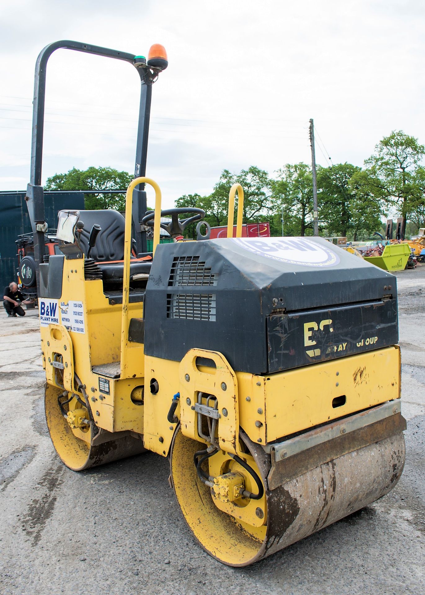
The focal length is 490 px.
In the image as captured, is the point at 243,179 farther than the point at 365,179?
Yes

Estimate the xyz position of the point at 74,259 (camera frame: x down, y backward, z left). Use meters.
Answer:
(-0.24, -3.04, 0.86)

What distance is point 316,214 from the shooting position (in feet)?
79.9

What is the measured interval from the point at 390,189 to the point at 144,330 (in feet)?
128

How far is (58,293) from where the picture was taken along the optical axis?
10.8ft

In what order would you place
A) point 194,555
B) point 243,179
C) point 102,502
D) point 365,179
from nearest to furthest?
point 194,555
point 102,502
point 365,179
point 243,179

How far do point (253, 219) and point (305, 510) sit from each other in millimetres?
49507

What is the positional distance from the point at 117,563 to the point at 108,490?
31.9 inches

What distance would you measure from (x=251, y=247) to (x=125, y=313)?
0.91 m

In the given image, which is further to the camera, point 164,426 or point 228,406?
point 164,426

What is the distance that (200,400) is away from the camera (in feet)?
7.15

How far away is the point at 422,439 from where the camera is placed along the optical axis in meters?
3.68

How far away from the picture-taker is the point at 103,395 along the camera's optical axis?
9.46 feet

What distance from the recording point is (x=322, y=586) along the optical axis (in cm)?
210

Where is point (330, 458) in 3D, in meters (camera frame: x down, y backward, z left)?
(0.73, -2.20, -0.53)

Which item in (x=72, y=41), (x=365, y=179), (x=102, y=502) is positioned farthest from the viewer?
(x=365, y=179)

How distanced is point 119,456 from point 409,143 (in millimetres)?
39596

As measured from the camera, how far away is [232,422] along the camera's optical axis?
200cm

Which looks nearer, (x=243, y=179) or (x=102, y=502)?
(x=102, y=502)

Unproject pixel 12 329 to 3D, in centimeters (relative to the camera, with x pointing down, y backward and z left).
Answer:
(69, -1058, 433)

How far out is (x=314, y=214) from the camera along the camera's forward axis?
943 inches

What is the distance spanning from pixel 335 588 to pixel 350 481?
17.5 inches

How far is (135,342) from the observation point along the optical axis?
2785mm
